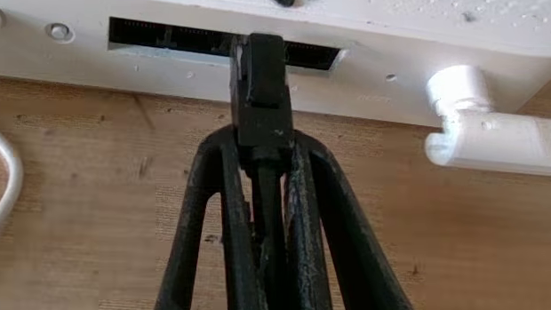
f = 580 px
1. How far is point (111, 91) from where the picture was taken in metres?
0.144
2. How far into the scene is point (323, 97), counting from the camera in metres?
0.153
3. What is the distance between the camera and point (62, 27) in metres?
0.127
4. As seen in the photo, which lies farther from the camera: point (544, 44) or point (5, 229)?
point (544, 44)
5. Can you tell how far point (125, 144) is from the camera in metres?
0.138
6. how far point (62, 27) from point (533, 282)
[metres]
0.130
